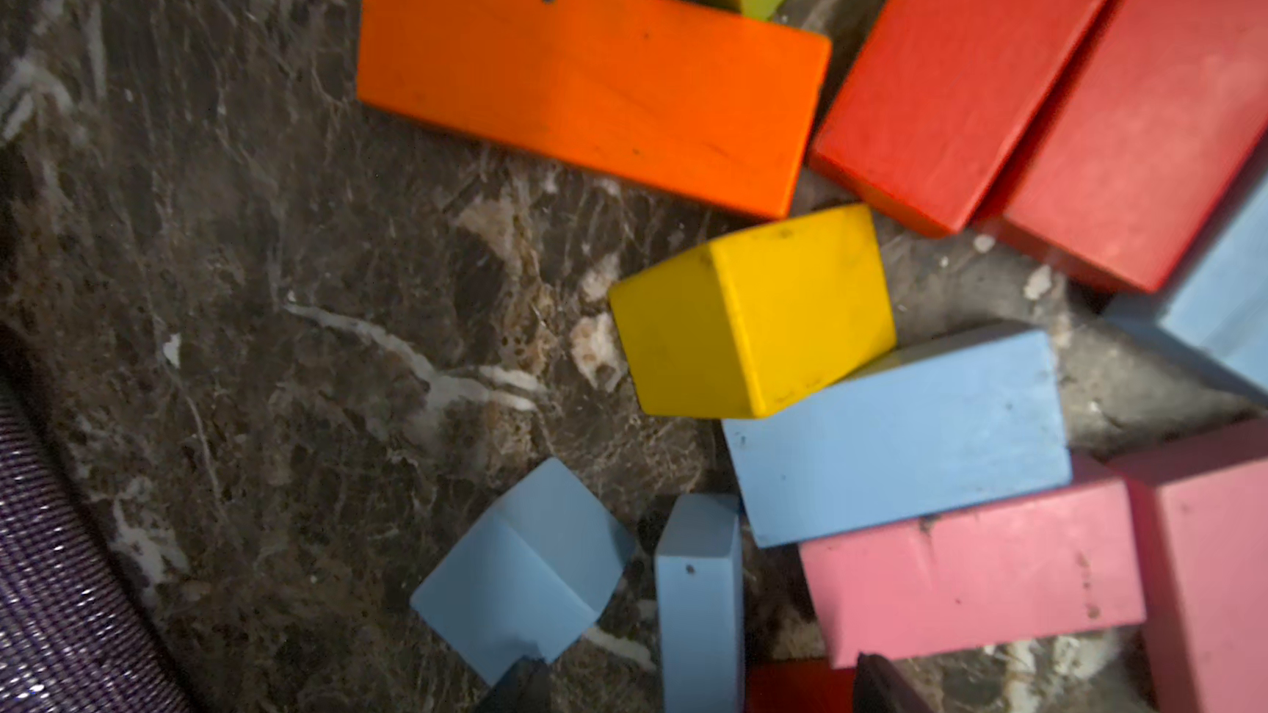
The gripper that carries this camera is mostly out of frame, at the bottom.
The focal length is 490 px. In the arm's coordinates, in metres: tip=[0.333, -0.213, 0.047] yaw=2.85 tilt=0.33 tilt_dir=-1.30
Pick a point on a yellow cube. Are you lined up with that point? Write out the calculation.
Yellow cube: at (746, 323)
Spot straight below the gripper: (693, 672)
Error right in the image: about 0.010 m
Error up in the image: about 0.064 m
Image right, in the arm's axes = (cos(yaw), sin(yaw)) = (cos(2.85), sin(2.85)) = (-0.958, 0.287)
Image up, in the arm's axes = (-sin(yaw), cos(yaw)) = (-0.287, -0.958)
Move = error right * image right + error up * image up = 0.010 * (-0.958, 0.287) + 0.064 * (-0.287, -0.958) = (-0.028, -0.058) m
New position = tip + move = (0.333, -0.213) + (-0.028, -0.058) = (0.305, -0.271) m
Length of the move = sqrt((-0.028)^2 + (-0.058)^2) = 0.064 m
Lined up (within 0.02 m)? 0.064 >= 0.02, so no
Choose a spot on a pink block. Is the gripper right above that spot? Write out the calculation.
Pink block: at (1006, 570)
Spot straight below the gripper: (693, 672)
Error right in the image: about 0.059 m
Error up in the image: about 0.019 m
Image right, in the arm's axes = (cos(yaw), sin(yaw)) = (cos(2.85), sin(2.85)) = (-0.958, 0.287)
Image up, in the arm's axes = (-sin(yaw), cos(yaw)) = (-0.287, -0.958)
Move = error right * image right + error up * image up = 0.059 * (-0.958, 0.287) + 0.019 * (-0.287, -0.958) = (-0.062, -0.001) m
New position = tip + move = (0.333, -0.213) + (-0.062, -0.001) = (0.271, -0.214) m
Length of the move = sqrt((-0.062)^2 + (-0.001)^2) = 0.062 m
Lined up (within 0.02 m)? 0.062 >= 0.02, so no
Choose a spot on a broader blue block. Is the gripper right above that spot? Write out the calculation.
Broader blue block: at (937, 433)
Spot straight below the gripper: (693, 672)
Error right in the image: about 0.044 m
Error up in the image: about 0.044 m
Image right, in the arm's axes = (cos(yaw), sin(yaw)) = (cos(2.85), sin(2.85)) = (-0.958, 0.287)
Image up, in the arm's axes = (-sin(yaw), cos(yaw)) = (-0.287, -0.958)
Move = error right * image right + error up * image up = 0.044 * (-0.958, 0.287) + 0.044 * (-0.287, -0.958) = (-0.055, -0.030) m
New position = tip + move = (0.333, -0.213) + (-0.055, -0.030) = (0.278, -0.243) m
Length of the move = sqrt((-0.055)^2 + (-0.030)^2) = 0.063 m
Lined up (within 0.02 m)? 0.063 >= 0.02, so no
